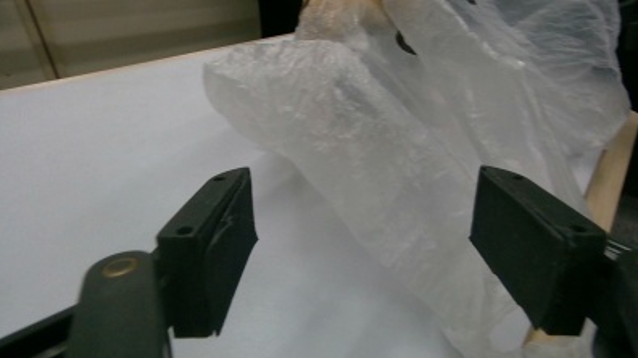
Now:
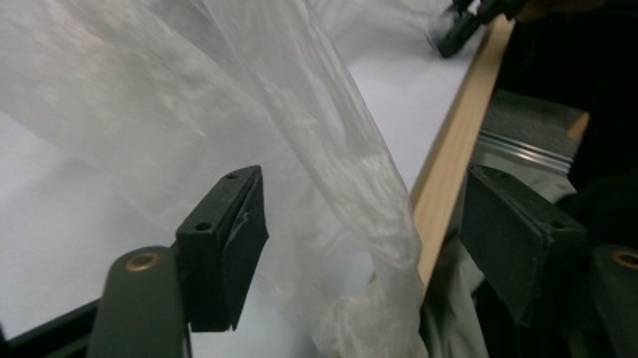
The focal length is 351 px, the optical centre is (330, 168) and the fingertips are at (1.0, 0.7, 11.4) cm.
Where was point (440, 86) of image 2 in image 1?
[577, 164]
